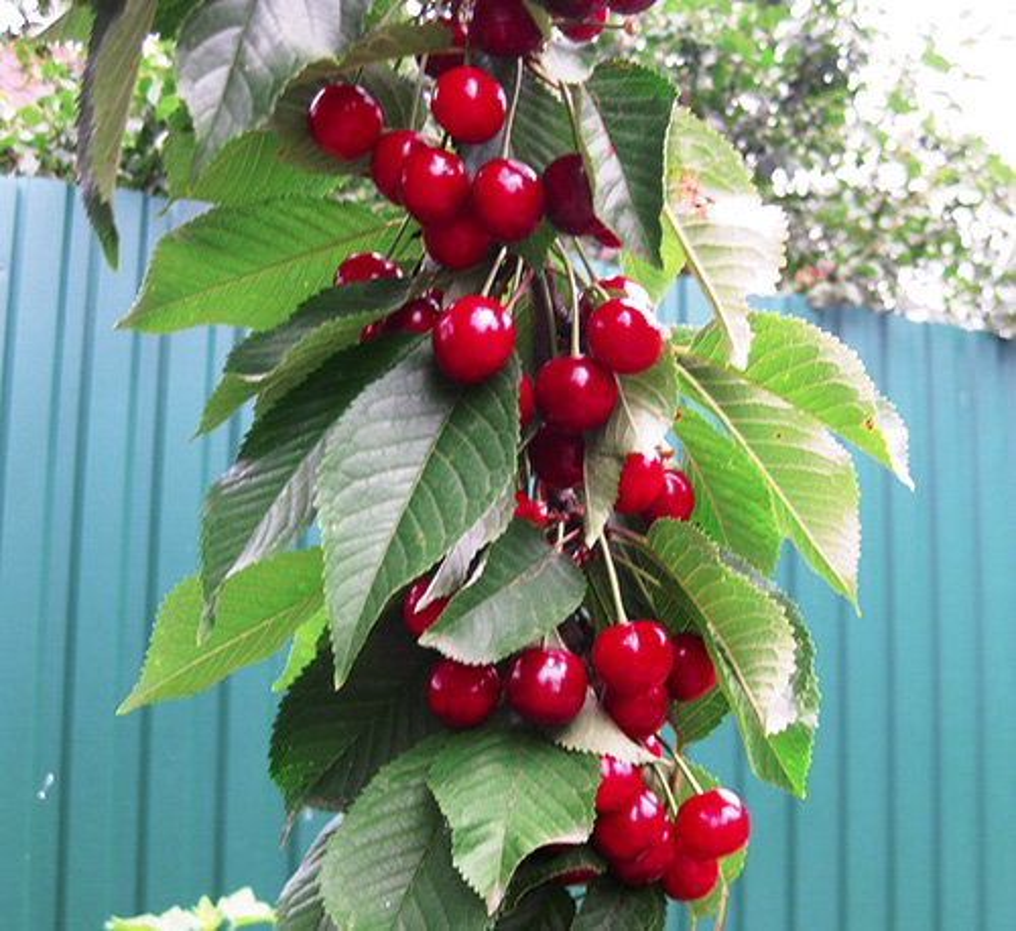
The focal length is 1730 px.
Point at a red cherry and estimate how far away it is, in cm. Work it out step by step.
Position in the image: (472, 338)
Opposite edges: (454, 379), (492, 301)
Size in pixels = sqrt((492 - 454)^2 + (379 - 301)^2) = 87 px
Real size: about 2.1 cm
Depth = focal length * real size / size in pixels = 1730 * 2.1 / 87 = 41.8 cm
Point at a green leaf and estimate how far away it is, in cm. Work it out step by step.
Position in the image: (407, 484)
Opposite edges: (338, 684), (509, 362)
Size in pixels = sqrt((509 - 338)^2 + (684 - 362)^2) = 365 px
Real size: about 8.7 cm
Depth = focal length * real size / size in pixels = 1730 * 8.7 / 365 = 41.2 cm
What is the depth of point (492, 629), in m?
0.419
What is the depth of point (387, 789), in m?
0.425
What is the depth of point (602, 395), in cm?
43.4
